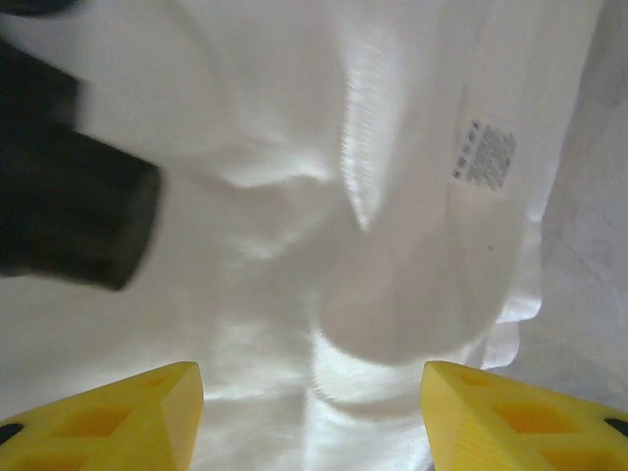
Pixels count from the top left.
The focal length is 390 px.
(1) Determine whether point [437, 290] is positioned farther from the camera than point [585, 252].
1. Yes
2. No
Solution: 2
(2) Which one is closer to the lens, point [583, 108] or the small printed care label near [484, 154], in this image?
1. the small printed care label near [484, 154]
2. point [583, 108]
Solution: 1
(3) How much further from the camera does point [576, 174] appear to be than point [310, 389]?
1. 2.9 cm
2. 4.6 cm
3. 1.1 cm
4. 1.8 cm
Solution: 2
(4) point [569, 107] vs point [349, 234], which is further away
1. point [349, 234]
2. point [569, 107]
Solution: 2
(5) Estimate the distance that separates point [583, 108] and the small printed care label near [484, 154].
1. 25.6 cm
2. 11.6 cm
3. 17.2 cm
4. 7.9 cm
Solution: 4
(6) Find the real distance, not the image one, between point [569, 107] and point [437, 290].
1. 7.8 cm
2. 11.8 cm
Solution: 2
